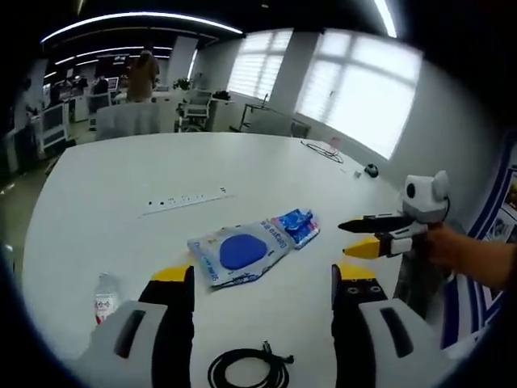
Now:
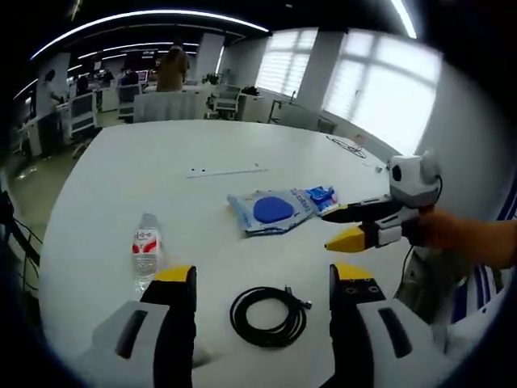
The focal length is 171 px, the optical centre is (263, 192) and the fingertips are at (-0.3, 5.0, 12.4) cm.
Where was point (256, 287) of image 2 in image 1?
[232, 350]
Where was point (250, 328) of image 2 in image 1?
[230, 385]
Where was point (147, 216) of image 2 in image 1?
[104, 276]
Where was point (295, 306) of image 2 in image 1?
[276, 363]
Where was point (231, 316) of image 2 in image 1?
[209, 377]
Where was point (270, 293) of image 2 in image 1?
[247, 353]
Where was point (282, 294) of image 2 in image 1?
[260, 353]
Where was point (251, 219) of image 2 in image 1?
[217, 267]
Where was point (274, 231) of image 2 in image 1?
[245, 280]
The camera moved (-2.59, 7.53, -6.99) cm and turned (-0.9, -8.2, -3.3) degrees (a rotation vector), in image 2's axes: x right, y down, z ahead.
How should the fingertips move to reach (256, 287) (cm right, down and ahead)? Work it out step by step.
Match in image 1: (232, 350)
Lens distortion: too large to triangulate
Depth by eye ≈ 24.8 cm
Right of the camera ≈ -1.1 cm
Down from the camera ≈ 15.6 cm
Offset = (right, down, depth) - fingertips = (-1.1, 15.6, 24.8) - (-0.3, 5.0, 12.4) = (-0.8, 10.6, 12.4) cm
Between the fingers? no
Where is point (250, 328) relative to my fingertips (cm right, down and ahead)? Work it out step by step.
Match in image 1: (230, 385)
Lens distortion: too large to triangulate
Depth by eye ≈ 19.2 cm
Right of the camera ≈ -1.8 cm
Down from the camera ≈ 20.1 cm
Offset = (right, down, depth) - fingertips = (-1.8, 20.1, 19.2) - (-0.3, 5.0, 12.4) = (-1.5, 15.1, 6.8) cm
Between the fingers? no
